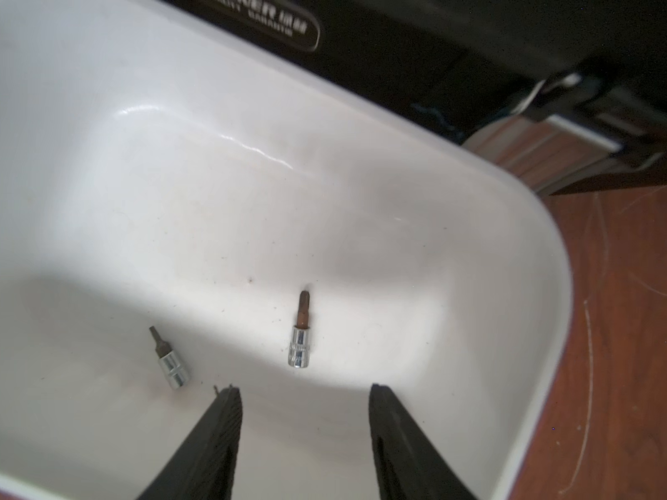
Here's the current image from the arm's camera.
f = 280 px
Let me check the distance from point column 245, row 284 to the storage box at column 136, row 195.
Between point column 245, row 284 and the storage box at column 136, row 195, the distance is 2.8 inches.

Let me check the distance from point column 99, row 296 to point column 606, row 376.
Between point column 99, row 296 and point column 606, row 376, the distance is 12.0 inches.

Let me check the distance from point column 512, row 443 to point column 171, row 153.
Between point column 512, row 443 and point column 171, row 153, the distance is 7.8 inches.

Let me check the distance from point column 209, row 58 to point column 160, row 258.
Between point column 209, row 58 and point column 160, row 258, the distance is 3.8 inches.

Could you figure out which of the storage box at column 136, row 195 and point column 209, row 58 is farther away?
Comparing how far the storage box at column 136, row 195 and point column 209, row 58 are from the camera, the farther is the storage box at column 136, row 195.

What's the range from the camera to point column 171, row 153?
The distance from the camera to point column 171, row 153 is 5.5 inches.

What's farther from the viewpoint: point column 160, row 258 or point column 512, row 443?
Depth comparison of point column 160, row 258 and point column 512, row 443: the farther is point column 160, row 258.

Which one is more in the foreground, point column 606, row 376 or point column 245, row 284?
Between point column 606, row 376 and point column 245, row 284, the one more in the foreground is point column 245, row 284.

